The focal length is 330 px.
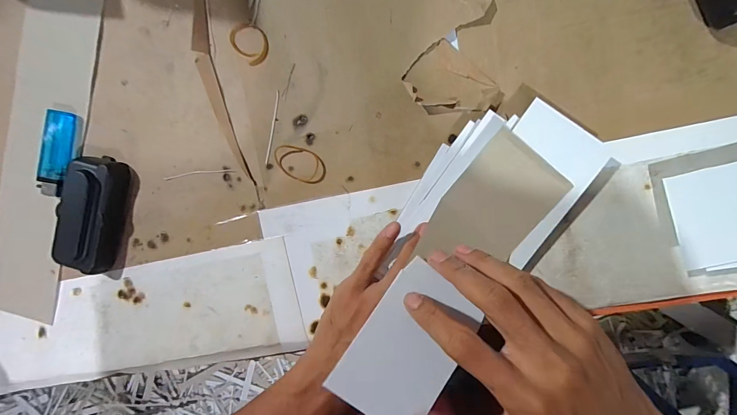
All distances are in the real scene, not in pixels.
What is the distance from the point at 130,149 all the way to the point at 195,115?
3.11 inches

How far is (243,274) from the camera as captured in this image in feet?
1.011

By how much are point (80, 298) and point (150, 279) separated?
0.252 ft

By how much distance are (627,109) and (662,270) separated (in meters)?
0.141

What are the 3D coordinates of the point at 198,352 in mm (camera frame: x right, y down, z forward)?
(-167, 142, 321)

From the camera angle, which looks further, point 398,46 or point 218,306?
point 218,306

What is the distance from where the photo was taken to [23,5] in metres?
0.311

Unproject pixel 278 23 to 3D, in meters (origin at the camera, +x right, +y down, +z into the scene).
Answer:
(-0.082, -0.167, 0.297)

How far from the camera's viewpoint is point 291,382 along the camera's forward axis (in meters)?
0.277

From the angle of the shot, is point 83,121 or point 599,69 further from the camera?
point 83,121

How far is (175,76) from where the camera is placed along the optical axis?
30.4cm

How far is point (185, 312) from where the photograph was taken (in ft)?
1.043

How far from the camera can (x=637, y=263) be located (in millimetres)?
284

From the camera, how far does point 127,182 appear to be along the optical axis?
31.1cm

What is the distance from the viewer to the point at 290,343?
1.034 feet

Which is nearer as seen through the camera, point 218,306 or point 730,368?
point 218,306

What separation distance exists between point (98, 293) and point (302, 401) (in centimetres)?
23.4

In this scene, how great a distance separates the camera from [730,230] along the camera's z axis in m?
0.257

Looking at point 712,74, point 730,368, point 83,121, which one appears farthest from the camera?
point 730,368

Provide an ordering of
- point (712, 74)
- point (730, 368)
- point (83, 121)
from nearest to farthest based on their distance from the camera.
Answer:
1. point (712, 74)
2. point (83, 121)
3. point (730, 368)

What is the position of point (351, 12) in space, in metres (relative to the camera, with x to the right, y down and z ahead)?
(-0.015, -0.171, 0.287)

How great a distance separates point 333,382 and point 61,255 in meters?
0.287

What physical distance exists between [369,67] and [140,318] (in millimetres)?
326
